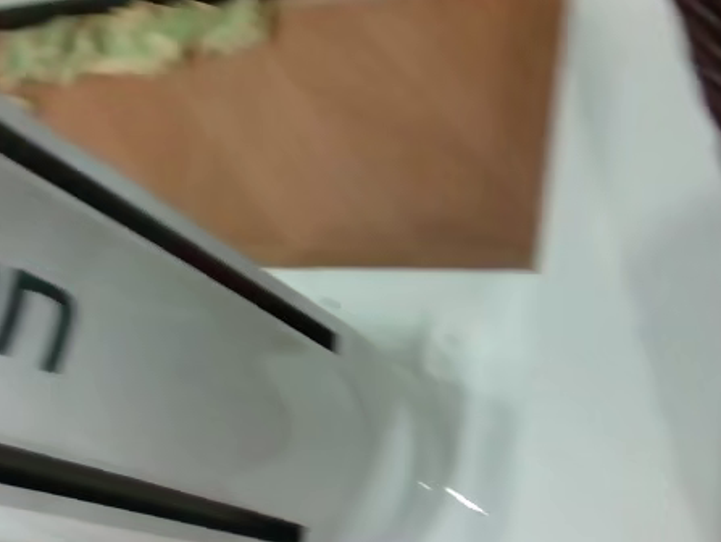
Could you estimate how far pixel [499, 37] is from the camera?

I'd say 0.402 m.

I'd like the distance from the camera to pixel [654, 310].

Depth: 0.323 m.

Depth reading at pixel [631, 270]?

0.331 m.

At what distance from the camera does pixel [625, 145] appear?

Pixel [625, 145] sits about 0.348 m away.

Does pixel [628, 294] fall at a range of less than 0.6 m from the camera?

yes

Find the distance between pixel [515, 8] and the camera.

0.404 m or so.

